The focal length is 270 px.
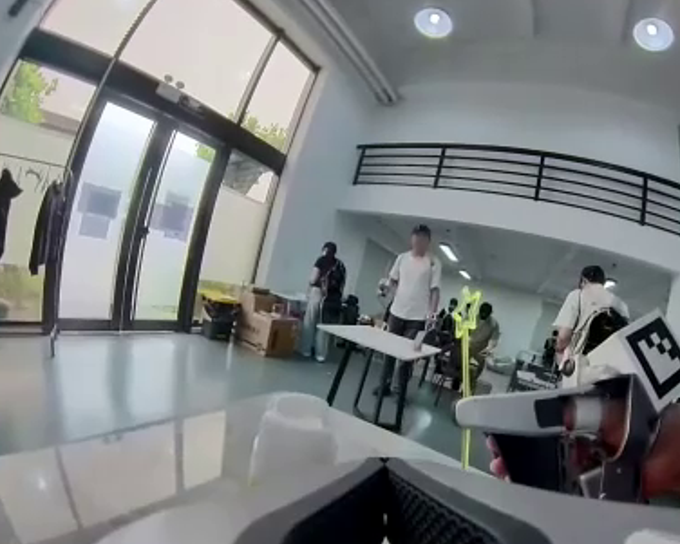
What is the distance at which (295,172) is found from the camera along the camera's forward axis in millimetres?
3988

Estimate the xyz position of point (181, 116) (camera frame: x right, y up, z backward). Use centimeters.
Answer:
(-175.9, 175.5, -277.2)

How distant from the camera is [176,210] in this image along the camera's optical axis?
302.3 cm

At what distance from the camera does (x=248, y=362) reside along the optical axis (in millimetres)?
2852

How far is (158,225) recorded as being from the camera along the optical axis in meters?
2.88

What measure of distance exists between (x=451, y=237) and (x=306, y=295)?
3.00 meters

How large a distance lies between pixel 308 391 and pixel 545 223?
3.42m

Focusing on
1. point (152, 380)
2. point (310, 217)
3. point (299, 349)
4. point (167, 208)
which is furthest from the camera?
point (310, 217)

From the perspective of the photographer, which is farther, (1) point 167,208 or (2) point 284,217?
(2) point 284,217

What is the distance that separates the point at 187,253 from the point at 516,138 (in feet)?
15.46

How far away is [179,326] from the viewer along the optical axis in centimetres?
321.2

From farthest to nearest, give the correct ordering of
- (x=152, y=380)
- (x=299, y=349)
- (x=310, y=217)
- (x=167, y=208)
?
(x=310, y=217) → (x=299, y=349) → (x=167, y=208) → (x=152, y=380)

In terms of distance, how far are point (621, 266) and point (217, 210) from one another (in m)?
5.87

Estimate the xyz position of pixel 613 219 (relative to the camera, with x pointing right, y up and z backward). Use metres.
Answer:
(3.282, 0.822, -2.409)

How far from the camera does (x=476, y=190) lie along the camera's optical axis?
11.792 feet

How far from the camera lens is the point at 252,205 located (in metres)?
3.87

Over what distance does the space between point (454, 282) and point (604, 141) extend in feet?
15.12

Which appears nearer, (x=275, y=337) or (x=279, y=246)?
(x=275, y=337)

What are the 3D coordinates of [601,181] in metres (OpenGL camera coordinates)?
(3.378, 1.398, -2.679)

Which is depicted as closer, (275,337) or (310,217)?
(275,337)

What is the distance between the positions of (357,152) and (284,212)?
1931mm

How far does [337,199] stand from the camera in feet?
15.55

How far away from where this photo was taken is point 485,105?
3789 mm
